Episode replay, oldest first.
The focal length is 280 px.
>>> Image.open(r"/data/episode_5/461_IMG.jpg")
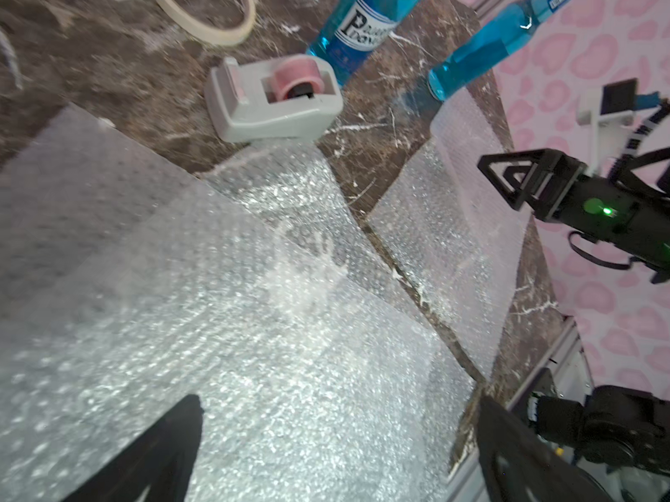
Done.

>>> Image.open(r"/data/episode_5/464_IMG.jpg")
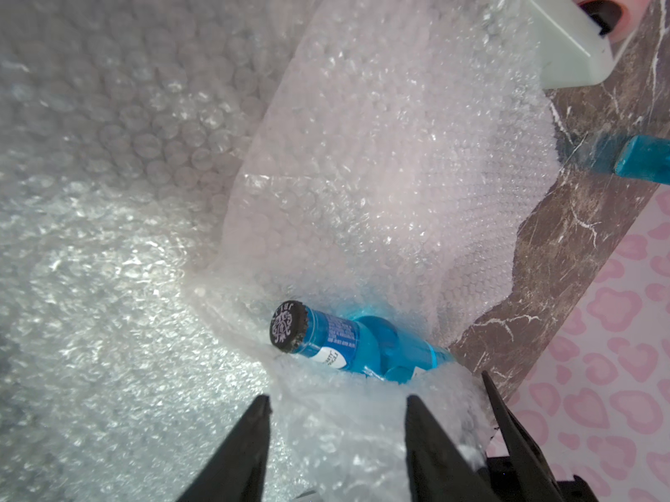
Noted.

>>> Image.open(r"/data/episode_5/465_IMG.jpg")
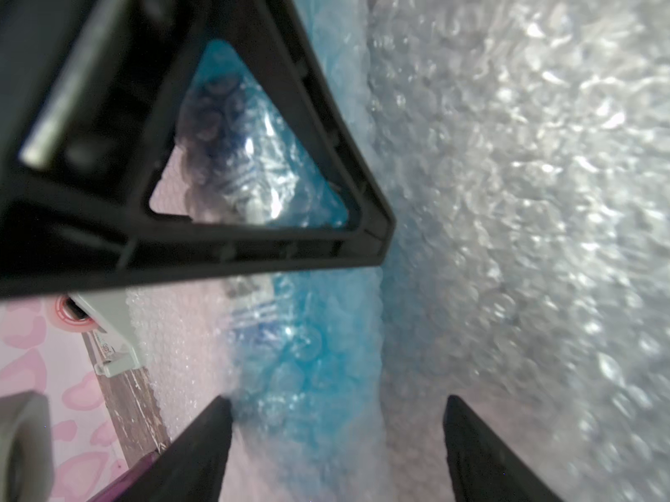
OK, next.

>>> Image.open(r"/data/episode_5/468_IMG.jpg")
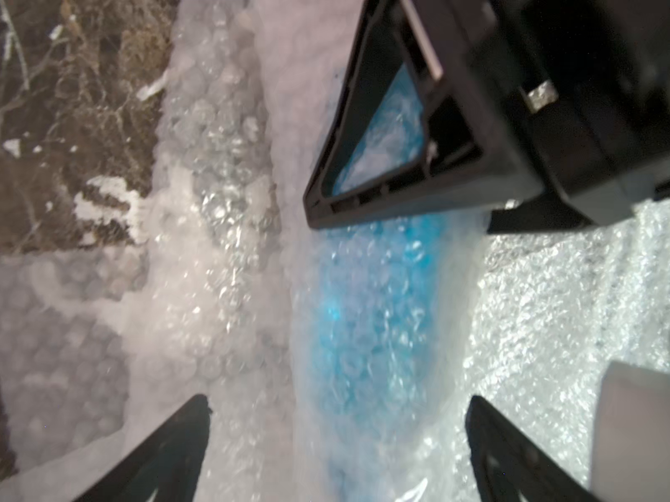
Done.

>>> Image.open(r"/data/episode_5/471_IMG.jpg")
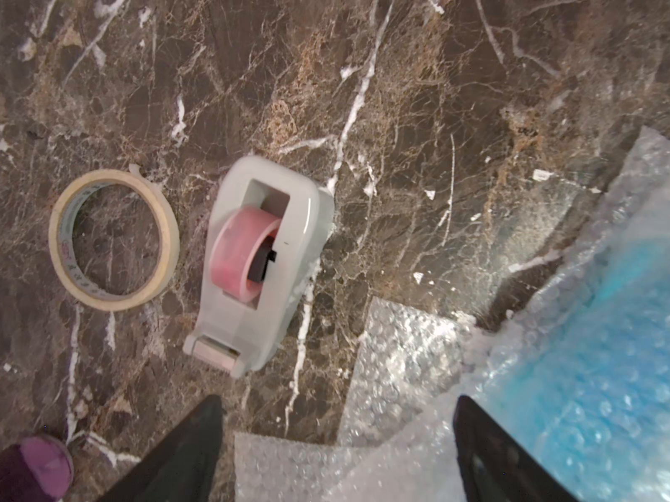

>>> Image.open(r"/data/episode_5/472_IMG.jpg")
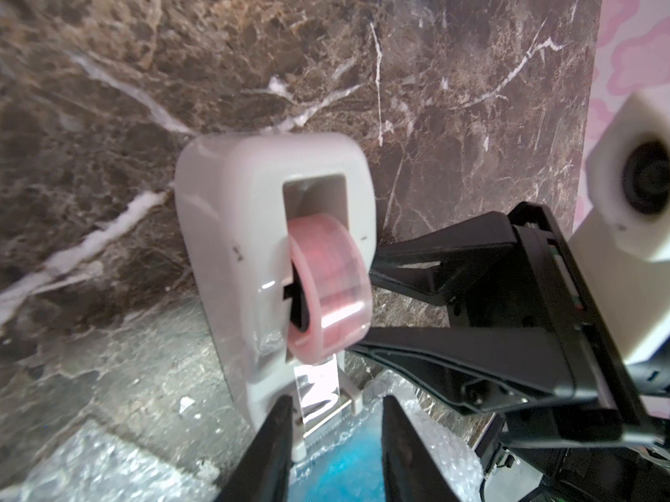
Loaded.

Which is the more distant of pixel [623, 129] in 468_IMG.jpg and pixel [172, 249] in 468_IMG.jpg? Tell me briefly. Pixel [172, 249] in 468_IMG.jpg is more distant.
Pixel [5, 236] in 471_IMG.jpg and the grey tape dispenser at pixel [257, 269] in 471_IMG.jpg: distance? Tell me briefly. Just about 8.8 in.
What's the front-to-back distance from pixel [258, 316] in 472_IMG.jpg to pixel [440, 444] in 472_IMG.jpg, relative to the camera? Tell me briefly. About 4.2 in further away.
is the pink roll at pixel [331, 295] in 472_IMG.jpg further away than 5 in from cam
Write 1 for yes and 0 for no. 0
